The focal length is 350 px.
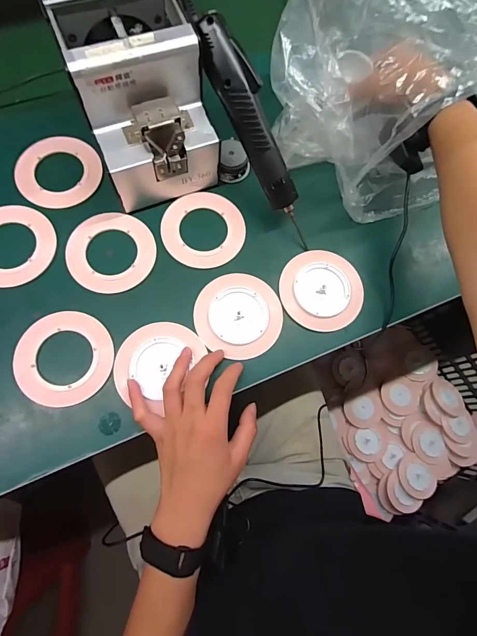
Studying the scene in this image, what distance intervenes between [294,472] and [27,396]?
1.237ft

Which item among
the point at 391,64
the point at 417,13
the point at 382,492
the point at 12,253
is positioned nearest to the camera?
the point at 391,64

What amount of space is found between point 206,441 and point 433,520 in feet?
2.396

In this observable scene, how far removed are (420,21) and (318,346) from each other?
1.106 feet

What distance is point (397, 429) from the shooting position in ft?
2.982

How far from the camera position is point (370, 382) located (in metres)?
0.937

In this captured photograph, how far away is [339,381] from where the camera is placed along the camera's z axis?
930 millimetres

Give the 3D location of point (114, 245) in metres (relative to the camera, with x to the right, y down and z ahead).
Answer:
(-0.149, -0.087, 0.422)

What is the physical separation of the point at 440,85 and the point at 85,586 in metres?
1.190

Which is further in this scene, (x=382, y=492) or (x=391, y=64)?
(x=382, y=492)

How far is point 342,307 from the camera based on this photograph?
41.9 cm

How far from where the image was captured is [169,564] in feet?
1.052

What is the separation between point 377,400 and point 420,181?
62.7cm

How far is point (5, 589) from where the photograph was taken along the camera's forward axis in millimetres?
535

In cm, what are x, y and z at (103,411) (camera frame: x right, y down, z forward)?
(-14.4, 10.0, 37.4)

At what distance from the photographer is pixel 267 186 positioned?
0.399m

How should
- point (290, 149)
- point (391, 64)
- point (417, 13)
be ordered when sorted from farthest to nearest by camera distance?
point (290, 149), point (417, 13), point (391, 64)

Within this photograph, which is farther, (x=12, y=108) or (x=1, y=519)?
(x=1, y=519)

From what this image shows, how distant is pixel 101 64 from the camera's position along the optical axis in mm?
314

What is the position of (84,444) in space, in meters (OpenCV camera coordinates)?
(-0.160, 0.132, 0.365)

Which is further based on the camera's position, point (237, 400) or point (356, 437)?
point (356, 437)

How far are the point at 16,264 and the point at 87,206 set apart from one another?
10.8 cm

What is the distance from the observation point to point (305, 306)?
41.7 centimetres
